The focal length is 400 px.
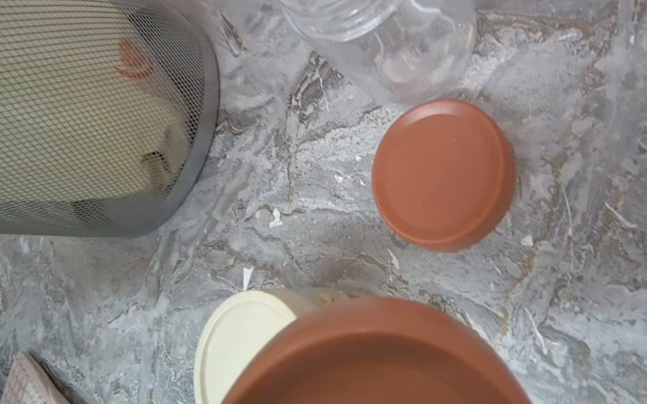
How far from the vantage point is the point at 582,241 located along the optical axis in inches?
7.48

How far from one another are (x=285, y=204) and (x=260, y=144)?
2.21 inches

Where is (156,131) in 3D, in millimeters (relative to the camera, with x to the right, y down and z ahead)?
(-128, -52, 340)

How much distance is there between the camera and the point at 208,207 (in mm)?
362

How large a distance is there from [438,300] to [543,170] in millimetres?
93

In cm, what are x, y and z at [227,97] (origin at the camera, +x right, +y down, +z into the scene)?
(-8.1, -8.6, 37.1)

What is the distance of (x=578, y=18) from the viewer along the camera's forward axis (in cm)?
20.8

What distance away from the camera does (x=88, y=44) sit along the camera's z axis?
12.17 inches

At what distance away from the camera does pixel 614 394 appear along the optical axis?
0.564 ft

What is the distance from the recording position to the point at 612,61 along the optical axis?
0.638 ft

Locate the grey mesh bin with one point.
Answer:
(16, 72)

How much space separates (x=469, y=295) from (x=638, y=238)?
0.090m

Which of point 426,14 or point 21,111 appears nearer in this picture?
point 426,14

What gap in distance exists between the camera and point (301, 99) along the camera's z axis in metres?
0.320

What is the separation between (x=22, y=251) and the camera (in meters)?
0.541

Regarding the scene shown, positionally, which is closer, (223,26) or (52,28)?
(52,28)

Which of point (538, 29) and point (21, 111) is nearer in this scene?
point (538, 29)

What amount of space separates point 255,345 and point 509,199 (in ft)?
0.508
